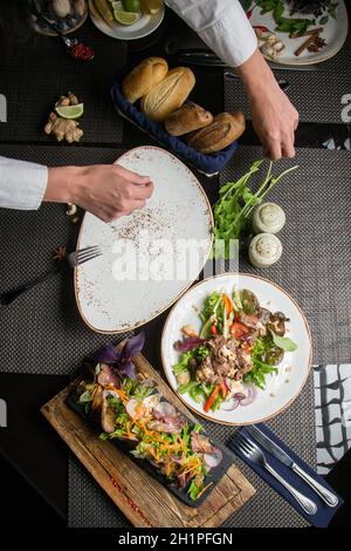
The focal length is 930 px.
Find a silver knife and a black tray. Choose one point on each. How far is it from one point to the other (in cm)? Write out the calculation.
Silver knife: at (291, 464), depth ≈ 168.5 cm
Black tray: at (155, 471), depth ≈ 165.5 cm
Gap in the image plane ≈ 24.6 cm
Depth gap = 168.5 - 165.5 = 3.0 cm
Total distance = √(gap in the image plane² + depth gap²) = √(24.6² + 3.0²) = 24.8 cm
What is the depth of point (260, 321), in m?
1.697
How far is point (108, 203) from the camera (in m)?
1.622
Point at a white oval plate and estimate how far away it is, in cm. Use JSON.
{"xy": [164, 256], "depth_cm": 172.8}
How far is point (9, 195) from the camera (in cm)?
158.3
